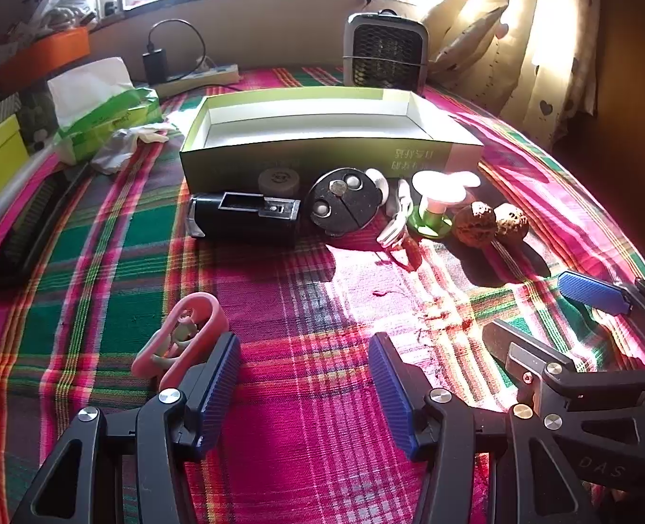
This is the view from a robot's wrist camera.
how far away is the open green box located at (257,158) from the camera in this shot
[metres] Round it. about 0.18 m
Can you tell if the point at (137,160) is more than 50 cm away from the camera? nope
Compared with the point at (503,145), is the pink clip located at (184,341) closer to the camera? yep
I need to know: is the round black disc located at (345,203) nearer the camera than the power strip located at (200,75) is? yep
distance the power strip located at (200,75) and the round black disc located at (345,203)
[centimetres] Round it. about 45 cm
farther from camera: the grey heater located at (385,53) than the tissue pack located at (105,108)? yep
